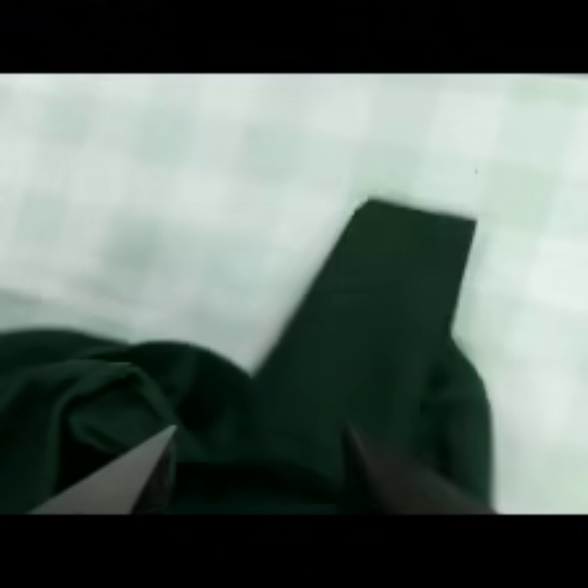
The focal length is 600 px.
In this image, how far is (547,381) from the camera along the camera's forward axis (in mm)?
332

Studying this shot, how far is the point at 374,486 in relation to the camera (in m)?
0.165

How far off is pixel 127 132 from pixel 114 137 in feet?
0.035

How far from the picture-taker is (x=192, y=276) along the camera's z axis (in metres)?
0.395

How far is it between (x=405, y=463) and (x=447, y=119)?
267 millimetres

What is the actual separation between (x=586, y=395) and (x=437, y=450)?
85 millimetres

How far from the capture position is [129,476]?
15.0 cm

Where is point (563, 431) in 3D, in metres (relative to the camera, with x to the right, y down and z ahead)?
(0.167, 0.057, 0.329)

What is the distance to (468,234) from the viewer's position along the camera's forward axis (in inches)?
13.82

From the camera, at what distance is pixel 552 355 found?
332 millimetres

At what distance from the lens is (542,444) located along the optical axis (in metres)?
0.331

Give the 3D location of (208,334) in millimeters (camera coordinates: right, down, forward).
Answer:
(-30, 5, 388)

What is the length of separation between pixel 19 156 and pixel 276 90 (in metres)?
0.197

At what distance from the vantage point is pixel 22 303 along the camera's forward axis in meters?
0.427

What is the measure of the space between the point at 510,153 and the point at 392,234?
0.081 meters

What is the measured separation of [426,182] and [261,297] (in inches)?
4.79

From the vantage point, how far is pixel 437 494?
14.1cm

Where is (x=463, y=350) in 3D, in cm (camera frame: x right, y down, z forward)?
(12.0, 1.3, 34.7)
